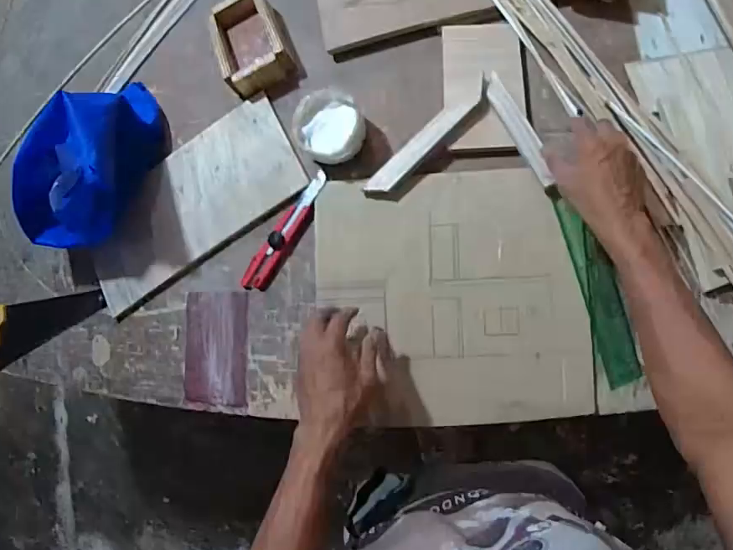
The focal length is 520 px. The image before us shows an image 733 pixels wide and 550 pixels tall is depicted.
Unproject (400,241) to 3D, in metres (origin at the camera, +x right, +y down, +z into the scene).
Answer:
(0.042, -0.040, 0.629)

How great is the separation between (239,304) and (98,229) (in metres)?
0.22

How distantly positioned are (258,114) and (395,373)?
393 millimetres

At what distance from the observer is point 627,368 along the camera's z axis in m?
0.57

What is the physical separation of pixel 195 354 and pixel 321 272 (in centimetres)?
22.0

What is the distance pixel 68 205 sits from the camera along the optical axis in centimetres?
63.4

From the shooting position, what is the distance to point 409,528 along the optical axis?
442 mm

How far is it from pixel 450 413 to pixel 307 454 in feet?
0.65

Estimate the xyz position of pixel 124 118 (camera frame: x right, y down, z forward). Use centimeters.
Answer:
(-35.1, -20.5, 64.7)

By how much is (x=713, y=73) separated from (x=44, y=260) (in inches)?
42.56

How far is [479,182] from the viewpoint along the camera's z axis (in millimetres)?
612

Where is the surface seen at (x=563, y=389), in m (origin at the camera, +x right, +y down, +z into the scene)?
(0.229, 0.141, 0.575)

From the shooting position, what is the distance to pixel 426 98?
0.64 meters

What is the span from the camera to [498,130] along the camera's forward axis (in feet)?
1.99

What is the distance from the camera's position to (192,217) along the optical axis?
693 millimetres

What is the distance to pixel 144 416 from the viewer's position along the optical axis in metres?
1.48

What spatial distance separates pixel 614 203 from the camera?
44.7 centimetres
